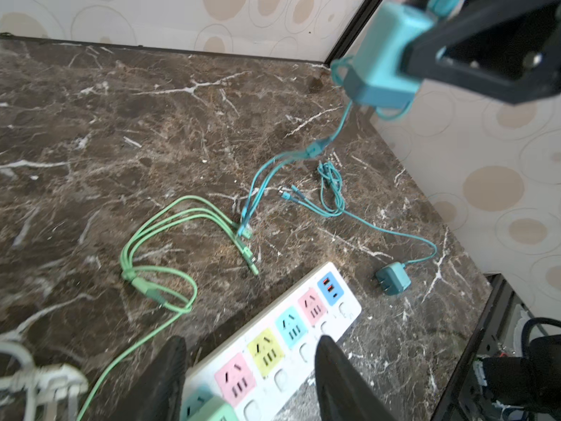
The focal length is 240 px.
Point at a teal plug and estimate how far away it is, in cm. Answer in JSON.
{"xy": [393, 279], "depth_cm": 39.3}
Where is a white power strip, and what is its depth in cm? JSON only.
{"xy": [258, 368], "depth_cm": 24.7}
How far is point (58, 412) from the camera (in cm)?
19.8
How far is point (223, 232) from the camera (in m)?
0.34
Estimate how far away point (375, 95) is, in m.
0.15
